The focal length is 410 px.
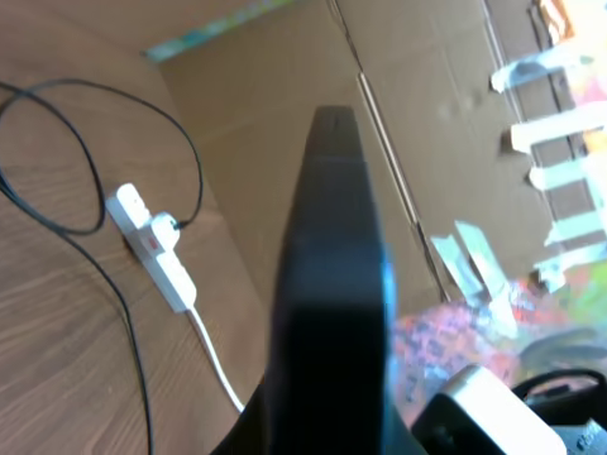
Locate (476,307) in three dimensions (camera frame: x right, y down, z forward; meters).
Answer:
(0.442, 0.206, 1.046)

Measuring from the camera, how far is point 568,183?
3.163ft

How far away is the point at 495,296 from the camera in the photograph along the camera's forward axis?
103.2 cm

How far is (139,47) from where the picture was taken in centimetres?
89.5

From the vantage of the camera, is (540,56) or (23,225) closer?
(23,225)

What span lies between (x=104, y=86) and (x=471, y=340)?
101.0 centimetres

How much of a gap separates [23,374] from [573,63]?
113.2cm

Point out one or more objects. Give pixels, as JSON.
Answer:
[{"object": "phone", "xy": [335, 253]}]

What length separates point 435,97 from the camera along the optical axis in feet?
3.113

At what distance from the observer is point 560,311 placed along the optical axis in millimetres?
1027

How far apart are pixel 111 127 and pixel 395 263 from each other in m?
0.701

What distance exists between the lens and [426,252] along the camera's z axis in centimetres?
102.0

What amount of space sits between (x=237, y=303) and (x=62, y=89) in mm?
527

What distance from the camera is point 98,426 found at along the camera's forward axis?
40.8 centimetres

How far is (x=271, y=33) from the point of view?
0.954 meters

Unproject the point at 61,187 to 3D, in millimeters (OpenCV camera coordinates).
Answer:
(-290, -48, 491)

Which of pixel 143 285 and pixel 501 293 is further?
pixel 501 293

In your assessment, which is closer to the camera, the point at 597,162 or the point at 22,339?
the point at 22,339
